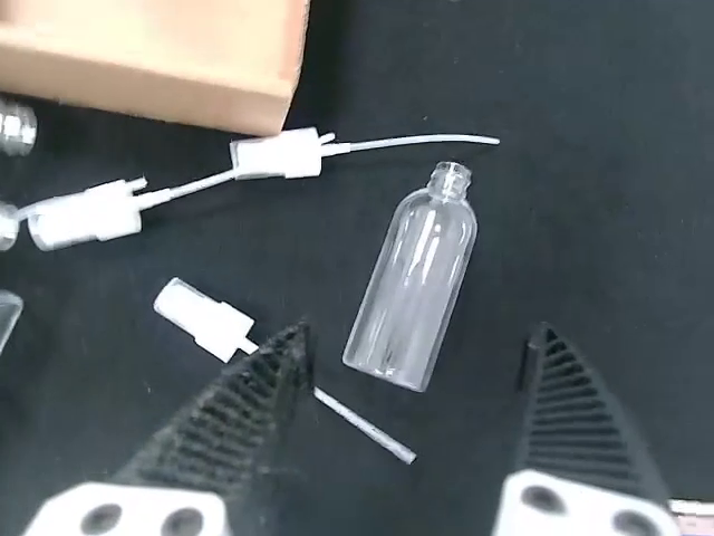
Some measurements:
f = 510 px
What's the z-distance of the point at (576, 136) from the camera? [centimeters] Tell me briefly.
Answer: Depth: 30 cm.
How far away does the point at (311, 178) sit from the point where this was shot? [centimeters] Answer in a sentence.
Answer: I'd estimate 26 cm.
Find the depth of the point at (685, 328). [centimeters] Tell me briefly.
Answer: Roughly 30 cm.
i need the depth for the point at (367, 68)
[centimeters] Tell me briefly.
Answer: About 27 cm from the camera.
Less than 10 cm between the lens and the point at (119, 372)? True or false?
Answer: false
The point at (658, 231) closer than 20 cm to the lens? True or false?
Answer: false
